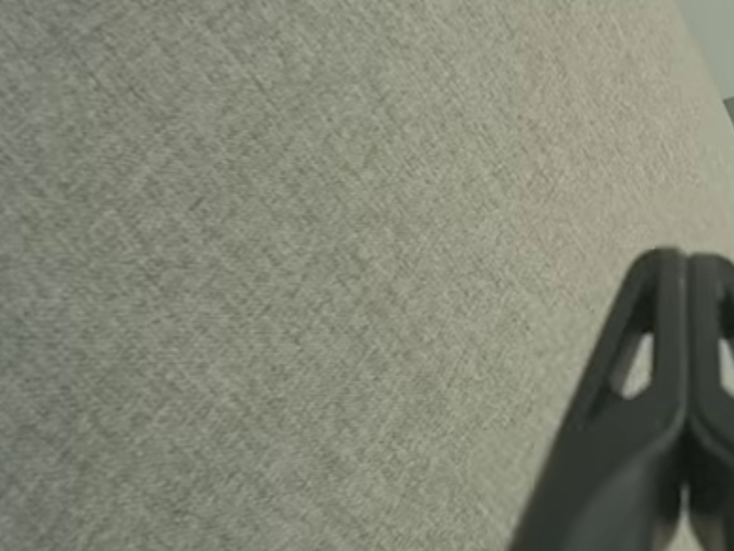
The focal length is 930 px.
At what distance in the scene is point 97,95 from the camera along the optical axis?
0.547ft

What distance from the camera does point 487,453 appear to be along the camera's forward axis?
0.219 m

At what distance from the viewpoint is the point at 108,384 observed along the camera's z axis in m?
0.160

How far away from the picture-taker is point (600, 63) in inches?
12.06

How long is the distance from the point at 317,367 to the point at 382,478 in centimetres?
2.7

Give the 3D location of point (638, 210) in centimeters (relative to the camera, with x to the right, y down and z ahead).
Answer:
(8.9, -2.2, 30.1)

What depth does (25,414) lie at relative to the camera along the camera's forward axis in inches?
5.98

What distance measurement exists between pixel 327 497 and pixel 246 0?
97 millimetres

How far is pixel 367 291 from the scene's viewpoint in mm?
201

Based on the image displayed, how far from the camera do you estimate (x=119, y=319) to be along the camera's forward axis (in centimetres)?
16.3

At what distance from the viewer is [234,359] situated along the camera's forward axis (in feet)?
0.579

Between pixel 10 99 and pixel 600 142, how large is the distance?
185mm

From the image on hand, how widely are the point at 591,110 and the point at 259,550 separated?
177mm

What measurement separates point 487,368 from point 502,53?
9.1 cm

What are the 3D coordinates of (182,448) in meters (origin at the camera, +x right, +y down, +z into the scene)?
(-0.029, 0.028, 0.167)

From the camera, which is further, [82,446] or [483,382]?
[483,382]

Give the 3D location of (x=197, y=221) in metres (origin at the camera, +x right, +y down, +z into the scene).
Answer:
(-0.028, -0.010, 0.176)

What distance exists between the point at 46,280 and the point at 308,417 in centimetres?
5.3

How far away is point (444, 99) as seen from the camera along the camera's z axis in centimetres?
23.2
